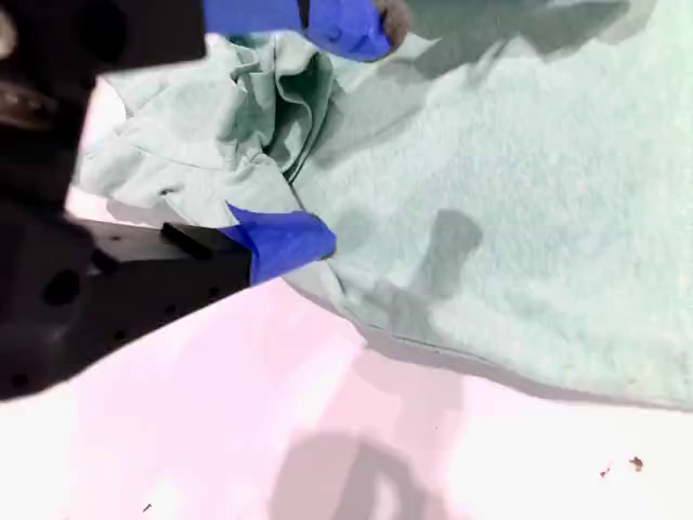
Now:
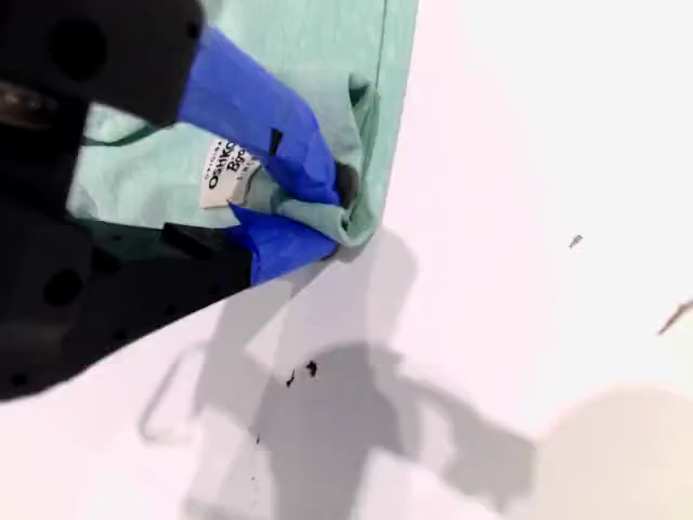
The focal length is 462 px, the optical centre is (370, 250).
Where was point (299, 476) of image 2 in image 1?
out of view
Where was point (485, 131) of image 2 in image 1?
out of view
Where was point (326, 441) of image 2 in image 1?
out of view
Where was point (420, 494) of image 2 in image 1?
out of view
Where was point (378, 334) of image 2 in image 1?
out of view
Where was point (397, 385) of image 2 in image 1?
out of view
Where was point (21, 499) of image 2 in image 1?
out of view
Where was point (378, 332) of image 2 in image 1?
out of view
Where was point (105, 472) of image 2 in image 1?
out of view
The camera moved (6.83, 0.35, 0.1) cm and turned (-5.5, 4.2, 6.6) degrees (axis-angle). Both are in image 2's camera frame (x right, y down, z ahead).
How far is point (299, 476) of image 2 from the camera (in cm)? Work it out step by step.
Same point in image 1: out of view, so can't triangulate
Depth ~ 11.0 cm
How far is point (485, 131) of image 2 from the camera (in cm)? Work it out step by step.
Same point in image 1: out of view, so can't triangulate
Depth ~ 10.1 cm
